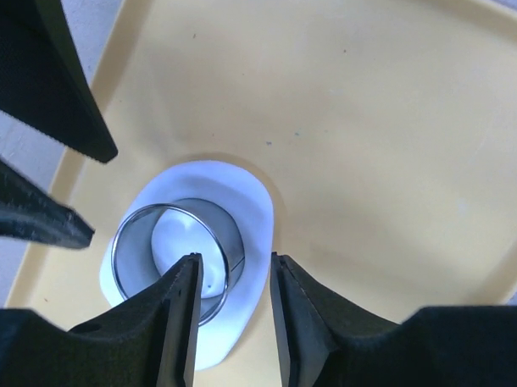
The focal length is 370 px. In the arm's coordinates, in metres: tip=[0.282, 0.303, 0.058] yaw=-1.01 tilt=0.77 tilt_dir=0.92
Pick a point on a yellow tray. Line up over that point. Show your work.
Yellow tray: pixel (391, 95)
Where the gripper would land: (263, 232)
Error right in the image ≈ 0.058 m
Error up in the image ≈ 0.066 m
Image right, in the arm's axes = (cos(yaw), sin(yaw)) = (cos(-1.01), sin(-1.01)) = (0.532, -0.847)
Image up, in the arm's axes = (-sin(yaw), cos(yaw)) = (0.847, 0.532)
Move = error right × image right + error up × image up = 0.058 × (0.532, -0.847) + 0.066 × (0.847, 0.532) = (0.087, -0.014) m
New position = tip + move = (0.282, 0.303) + (0.087, -0.014) = (0.369, 0.289) m
Length of the move = √(0.087² + (-0.014)²) = 0.088 m
Already lined up (within 0.02 m)? 0.088 ≥ 0.02, so no
